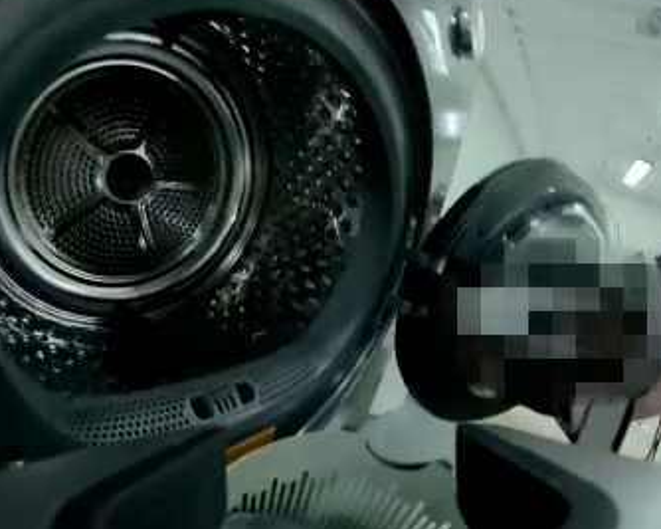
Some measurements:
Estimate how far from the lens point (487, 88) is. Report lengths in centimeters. Approximately 272.2 centimeters
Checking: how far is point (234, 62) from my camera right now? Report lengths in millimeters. Approximately 522 millimeters
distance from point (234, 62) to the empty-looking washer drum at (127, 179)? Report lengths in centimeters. Approximately 30.5 centimeters
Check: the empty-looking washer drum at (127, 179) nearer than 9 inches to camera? No
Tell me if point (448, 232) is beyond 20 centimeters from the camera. Yes
